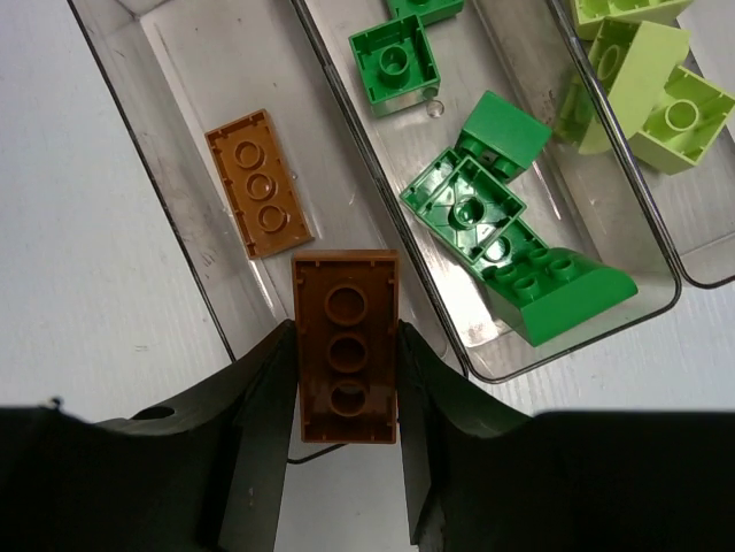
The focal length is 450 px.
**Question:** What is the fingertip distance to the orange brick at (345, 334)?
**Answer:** 13 mm

